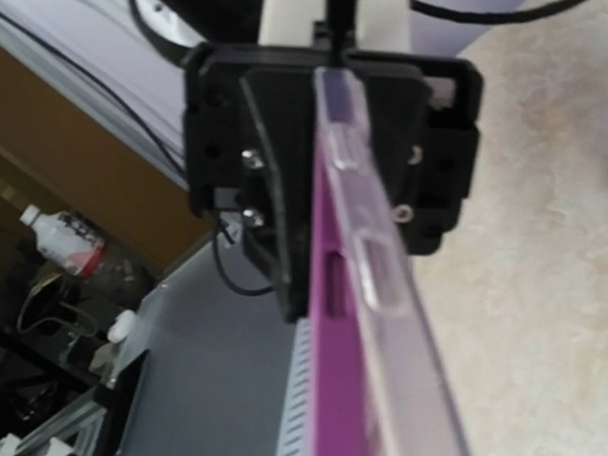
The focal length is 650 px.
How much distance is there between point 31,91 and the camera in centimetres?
157.4

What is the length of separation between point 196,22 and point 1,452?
2.951 ft

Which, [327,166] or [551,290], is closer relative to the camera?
[327,166]

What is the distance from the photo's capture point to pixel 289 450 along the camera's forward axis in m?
0.451

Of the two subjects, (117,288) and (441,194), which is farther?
(117,288)

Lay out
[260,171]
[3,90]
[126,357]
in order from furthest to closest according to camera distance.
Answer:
[3,90]
[126,357]
[260,171]

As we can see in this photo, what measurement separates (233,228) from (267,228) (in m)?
0.655

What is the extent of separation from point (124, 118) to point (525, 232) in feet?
1.806

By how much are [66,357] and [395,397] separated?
3804mm

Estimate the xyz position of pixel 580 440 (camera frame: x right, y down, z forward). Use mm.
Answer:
(130, 100, 282)

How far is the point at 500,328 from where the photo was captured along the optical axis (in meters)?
0.372

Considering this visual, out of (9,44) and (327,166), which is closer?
(327,166)

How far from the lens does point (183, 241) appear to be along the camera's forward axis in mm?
1774

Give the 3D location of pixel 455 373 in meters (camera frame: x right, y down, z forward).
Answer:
(0.091, 0.087, 0.379)

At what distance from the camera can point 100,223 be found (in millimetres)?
1667

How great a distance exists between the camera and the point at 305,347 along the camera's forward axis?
52.4 centimetres

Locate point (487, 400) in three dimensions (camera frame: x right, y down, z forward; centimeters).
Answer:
(10.2, 9.6, 34.5)

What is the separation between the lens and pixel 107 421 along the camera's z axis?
75.2cm

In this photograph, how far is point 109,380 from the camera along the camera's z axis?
0.864 metres

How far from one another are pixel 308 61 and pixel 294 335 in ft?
1.260

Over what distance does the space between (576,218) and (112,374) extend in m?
0.696

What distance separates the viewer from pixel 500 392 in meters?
0.341

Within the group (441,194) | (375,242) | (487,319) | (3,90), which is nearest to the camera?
(375,242)
